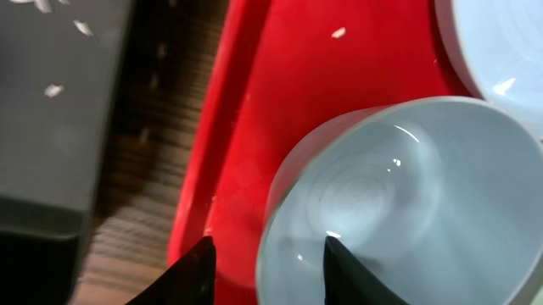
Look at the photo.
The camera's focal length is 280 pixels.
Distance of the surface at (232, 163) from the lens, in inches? About 5.1 inches.
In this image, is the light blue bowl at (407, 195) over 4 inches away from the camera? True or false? True.
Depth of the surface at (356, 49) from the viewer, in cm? About 12.4 centimeters.
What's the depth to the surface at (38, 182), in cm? About 11.7 centimeters.
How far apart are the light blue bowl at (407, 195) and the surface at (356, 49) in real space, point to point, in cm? About 7.9 centimeters.
